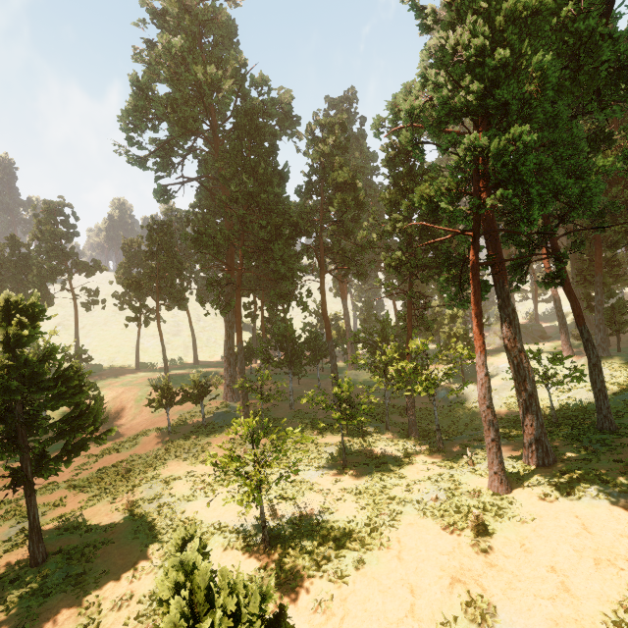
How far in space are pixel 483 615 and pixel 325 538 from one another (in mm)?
5965

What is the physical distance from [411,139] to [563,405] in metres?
24.6

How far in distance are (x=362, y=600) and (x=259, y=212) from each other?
2880 cm

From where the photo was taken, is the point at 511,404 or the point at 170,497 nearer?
the point at 170,497

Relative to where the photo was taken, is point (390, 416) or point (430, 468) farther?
point (390, 416)

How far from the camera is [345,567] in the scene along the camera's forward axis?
438 inches

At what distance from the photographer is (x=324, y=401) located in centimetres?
2070

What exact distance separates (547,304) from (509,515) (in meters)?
85.7

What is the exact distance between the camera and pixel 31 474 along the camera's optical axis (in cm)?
1308

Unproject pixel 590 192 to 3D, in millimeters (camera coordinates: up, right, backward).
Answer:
(4447, 10137, -11523)

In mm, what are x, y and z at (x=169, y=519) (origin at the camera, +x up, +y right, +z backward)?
(-10004, -7044, -15281)

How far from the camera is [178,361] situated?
207 ft

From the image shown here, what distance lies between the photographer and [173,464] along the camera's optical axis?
21.5 metres

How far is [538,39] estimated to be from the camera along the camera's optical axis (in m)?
13.1

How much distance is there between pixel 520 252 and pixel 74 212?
6887 cm

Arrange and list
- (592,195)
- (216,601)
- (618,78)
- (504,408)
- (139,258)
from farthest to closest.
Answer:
(139,258) → (504,408) → (618,78) → (592,195) → (216,601)

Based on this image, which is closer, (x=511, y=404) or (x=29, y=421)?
(x=29, y=421)

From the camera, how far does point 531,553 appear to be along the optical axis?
10.4 metres

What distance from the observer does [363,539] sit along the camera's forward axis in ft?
40.7

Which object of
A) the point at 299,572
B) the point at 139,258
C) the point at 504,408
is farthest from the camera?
the point at 139,258

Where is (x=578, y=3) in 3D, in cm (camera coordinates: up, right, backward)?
(1229, 1046, -1242)

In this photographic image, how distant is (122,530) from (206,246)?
25.6 m

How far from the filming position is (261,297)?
165ft
